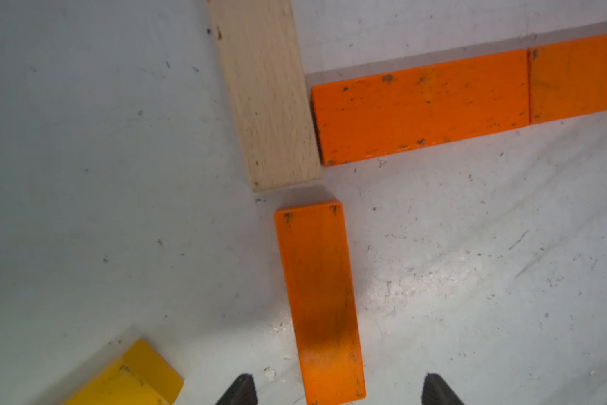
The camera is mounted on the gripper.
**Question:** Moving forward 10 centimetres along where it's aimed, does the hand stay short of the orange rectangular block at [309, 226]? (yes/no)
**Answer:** No.

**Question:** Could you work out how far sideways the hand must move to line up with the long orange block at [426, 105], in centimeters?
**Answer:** 3.7 centimetres right.

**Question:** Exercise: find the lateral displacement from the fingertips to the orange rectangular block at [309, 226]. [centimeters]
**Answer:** 1.0 centimetres left.

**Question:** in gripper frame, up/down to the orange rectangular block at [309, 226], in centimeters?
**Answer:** 3.8 centimetres up.

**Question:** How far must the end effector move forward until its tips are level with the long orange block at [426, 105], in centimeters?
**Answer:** Approx. 5.7 centimetres.

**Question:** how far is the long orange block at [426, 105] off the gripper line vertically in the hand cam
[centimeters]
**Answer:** 8.0 centimetres up.

